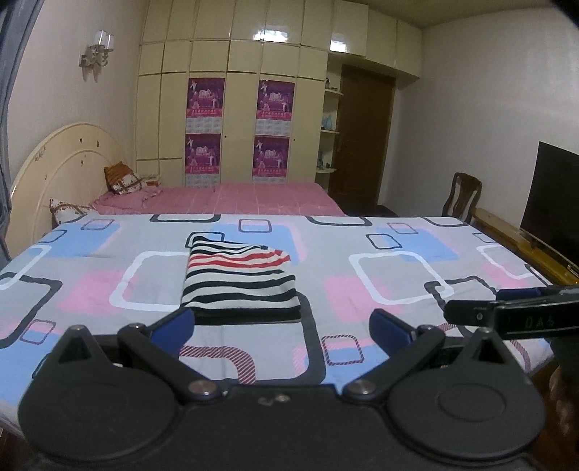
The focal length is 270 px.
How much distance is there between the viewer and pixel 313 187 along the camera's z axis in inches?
99.83

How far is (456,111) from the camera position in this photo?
7.635ft

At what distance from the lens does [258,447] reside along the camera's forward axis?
4.1 centimetres

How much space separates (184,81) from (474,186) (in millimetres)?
3278

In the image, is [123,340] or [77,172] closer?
[123,340]

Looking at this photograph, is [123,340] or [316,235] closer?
[123,340]

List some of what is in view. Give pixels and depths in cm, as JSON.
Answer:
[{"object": "pink-covered bed", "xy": [261, 198], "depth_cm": 205.7}, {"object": "cream wardrobe", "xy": [232, 109], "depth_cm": 266.7}]

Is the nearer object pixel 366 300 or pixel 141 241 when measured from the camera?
pixel 366 300

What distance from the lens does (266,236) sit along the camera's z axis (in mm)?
846

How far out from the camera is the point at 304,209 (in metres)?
1.90

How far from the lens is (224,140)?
2806mm

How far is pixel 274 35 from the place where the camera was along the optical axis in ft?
7.69

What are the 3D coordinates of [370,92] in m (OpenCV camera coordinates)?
(1.216, -2.207, 3.270)

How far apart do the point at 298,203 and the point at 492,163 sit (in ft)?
6.49

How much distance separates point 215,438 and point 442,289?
2.391ft

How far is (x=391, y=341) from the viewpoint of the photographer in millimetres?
112

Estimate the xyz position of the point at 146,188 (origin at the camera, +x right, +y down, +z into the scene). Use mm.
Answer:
(-1282, -531, 2206)

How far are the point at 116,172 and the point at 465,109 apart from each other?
11.737 feet
